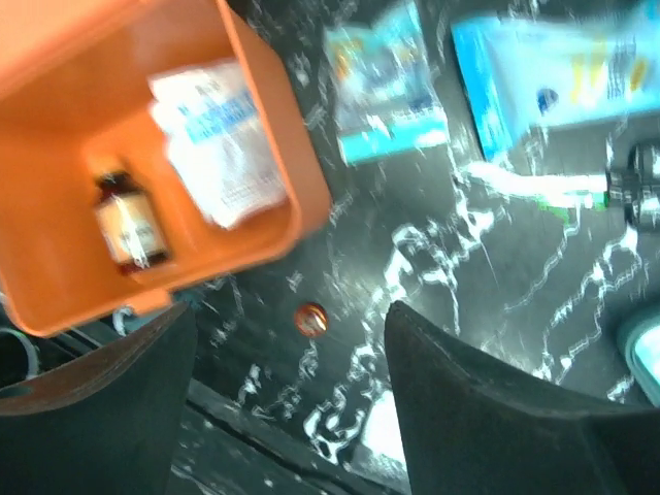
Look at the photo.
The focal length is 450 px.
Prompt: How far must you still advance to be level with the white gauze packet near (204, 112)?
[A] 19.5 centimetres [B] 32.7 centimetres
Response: A

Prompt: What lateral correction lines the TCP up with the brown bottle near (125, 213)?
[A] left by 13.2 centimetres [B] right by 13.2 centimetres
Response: A

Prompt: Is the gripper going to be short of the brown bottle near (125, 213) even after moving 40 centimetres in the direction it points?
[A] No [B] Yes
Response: A

